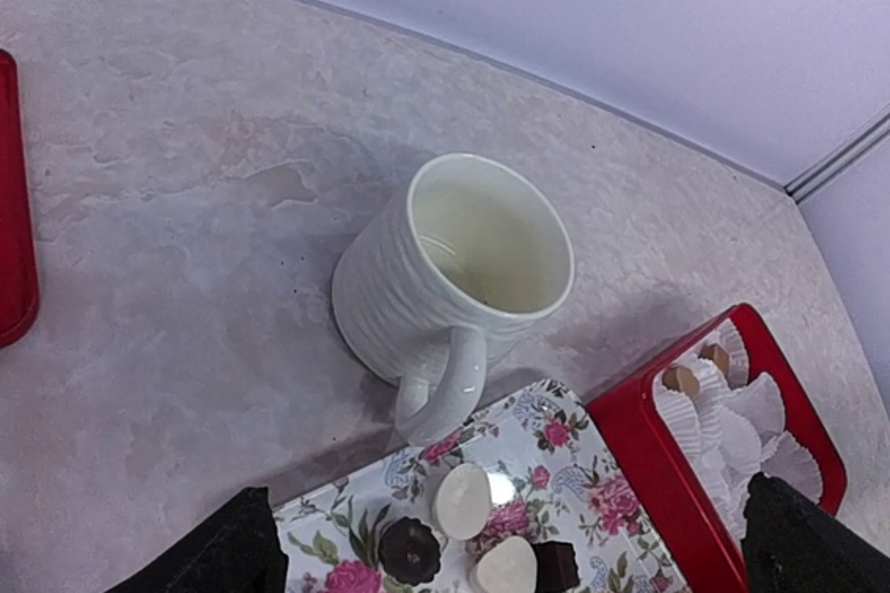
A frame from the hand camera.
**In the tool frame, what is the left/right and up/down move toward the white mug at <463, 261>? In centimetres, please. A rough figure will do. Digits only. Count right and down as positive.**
-2, 5

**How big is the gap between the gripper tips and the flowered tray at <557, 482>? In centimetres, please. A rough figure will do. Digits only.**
21

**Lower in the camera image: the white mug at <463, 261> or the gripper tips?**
the gripper tips

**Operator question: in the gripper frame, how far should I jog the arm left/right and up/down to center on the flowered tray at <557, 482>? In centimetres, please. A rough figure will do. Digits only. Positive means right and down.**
3, 16

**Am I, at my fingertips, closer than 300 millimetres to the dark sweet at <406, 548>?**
yep

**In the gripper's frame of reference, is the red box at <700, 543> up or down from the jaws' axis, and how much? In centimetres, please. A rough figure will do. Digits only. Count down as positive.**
18

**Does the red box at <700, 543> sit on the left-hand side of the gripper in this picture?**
nope

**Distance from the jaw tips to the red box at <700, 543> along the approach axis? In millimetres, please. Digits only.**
107

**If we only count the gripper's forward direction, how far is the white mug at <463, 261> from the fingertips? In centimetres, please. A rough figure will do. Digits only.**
21

